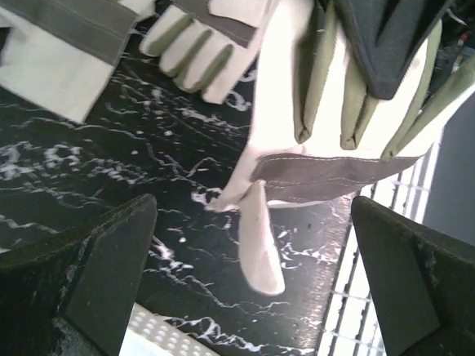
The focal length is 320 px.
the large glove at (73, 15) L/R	left
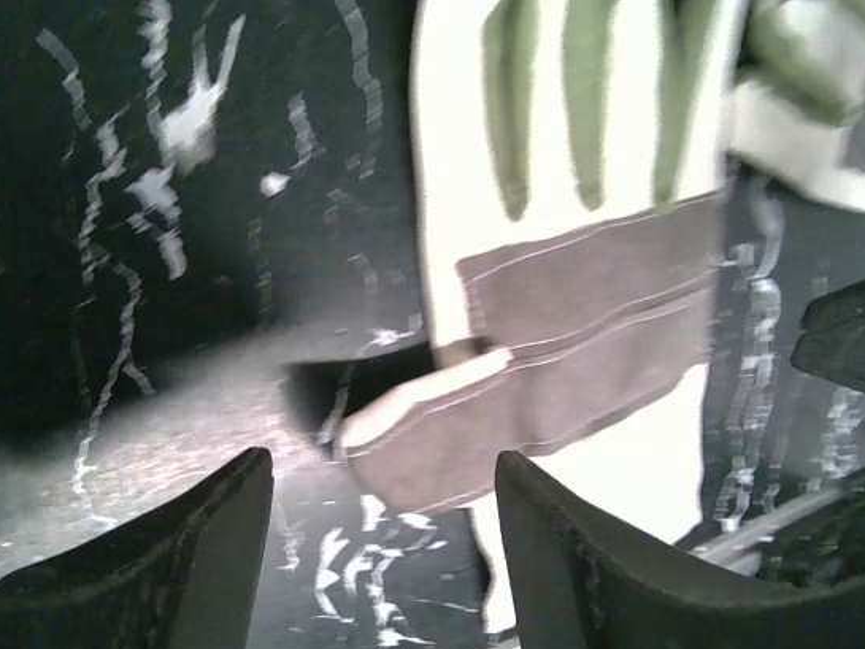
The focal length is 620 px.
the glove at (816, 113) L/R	right
